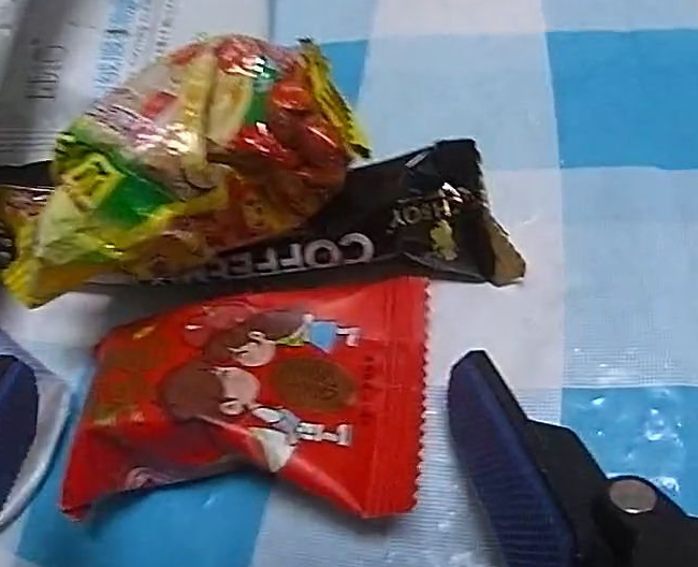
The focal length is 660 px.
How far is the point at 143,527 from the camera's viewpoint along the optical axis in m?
0.13

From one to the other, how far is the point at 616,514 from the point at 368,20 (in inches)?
6.92

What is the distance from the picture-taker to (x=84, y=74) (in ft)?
0.57

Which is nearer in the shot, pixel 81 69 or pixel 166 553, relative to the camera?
pixel 166 553

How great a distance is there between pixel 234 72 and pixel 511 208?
0.07 m

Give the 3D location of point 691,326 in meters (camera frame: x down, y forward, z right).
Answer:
(0.011, 0.129, 0.074)

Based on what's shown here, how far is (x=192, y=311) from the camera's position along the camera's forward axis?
13.6cm

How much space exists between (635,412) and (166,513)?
0.10 meters

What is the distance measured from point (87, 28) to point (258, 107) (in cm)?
9.8

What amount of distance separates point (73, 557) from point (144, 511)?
2.0 centimetres

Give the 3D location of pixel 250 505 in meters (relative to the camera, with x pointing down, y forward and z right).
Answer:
(0.046, 0.129, -0.019)

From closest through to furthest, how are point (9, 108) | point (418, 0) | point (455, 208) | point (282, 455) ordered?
point (282, 455) < point (455, 208) < point (9, 108) < point (418, 0)

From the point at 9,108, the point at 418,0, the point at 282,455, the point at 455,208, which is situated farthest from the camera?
the point at 418,0

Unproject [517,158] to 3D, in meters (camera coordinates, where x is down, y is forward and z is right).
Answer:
(-0.031, 0.162, 0.043)

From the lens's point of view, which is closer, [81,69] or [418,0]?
[81,69]

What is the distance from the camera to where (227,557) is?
0.404ft

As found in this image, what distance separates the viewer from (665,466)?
11.5cm

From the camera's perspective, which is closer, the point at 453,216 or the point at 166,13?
the point at 453,216

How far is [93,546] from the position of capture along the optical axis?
128mm

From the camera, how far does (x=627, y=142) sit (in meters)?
0.16

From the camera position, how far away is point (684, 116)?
0.516 feet

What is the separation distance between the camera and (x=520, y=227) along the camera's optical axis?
0.15m
